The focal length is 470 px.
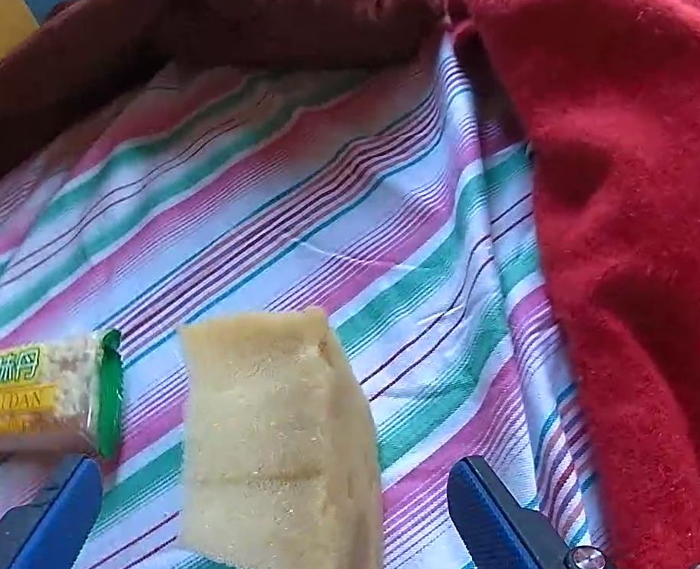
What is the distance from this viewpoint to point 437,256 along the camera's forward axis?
197 millimetres

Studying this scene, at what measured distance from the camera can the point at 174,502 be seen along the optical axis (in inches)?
6.03

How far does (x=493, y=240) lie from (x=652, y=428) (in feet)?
0.335

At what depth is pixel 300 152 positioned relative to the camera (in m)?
0.245

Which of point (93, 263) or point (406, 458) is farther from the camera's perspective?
point (93, 263)

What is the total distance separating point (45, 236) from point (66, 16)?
0.153 meters

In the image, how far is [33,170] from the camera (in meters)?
0.281

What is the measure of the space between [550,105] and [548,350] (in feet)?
0.334

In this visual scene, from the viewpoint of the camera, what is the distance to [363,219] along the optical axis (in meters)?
0.216

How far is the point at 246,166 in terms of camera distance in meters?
0.245

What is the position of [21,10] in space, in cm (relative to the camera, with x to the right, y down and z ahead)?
(-51.1, -47.7, 54.1)

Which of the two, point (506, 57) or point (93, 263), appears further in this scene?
point (93, 263)

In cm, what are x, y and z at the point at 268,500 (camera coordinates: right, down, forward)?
(-1.8, 5.0, 10.1)

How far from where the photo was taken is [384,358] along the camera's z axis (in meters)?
0.177

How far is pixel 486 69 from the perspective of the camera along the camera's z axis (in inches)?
9.63

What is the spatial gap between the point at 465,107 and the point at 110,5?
22.5 cm

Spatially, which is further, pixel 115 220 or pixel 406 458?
pixel 115 220

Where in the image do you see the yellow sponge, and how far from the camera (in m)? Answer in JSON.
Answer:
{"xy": [276, 464], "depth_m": 0.105}
